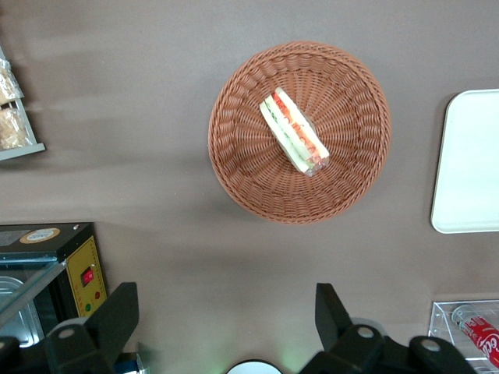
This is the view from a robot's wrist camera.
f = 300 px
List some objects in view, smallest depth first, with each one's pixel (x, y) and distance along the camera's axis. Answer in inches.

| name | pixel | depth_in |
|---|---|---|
| wrapped sandwich | [296, 135] | 17.4 |
| wrapped bread | [13, 134] | 19.5 |
| brown wicker basket | [348, 107] | 20.2 |
| gray rack | [35, 146] | 20.3 |
| red soda can | [485, 336] | 22.4 |
| white tray | [466, 199] | 22.6 |

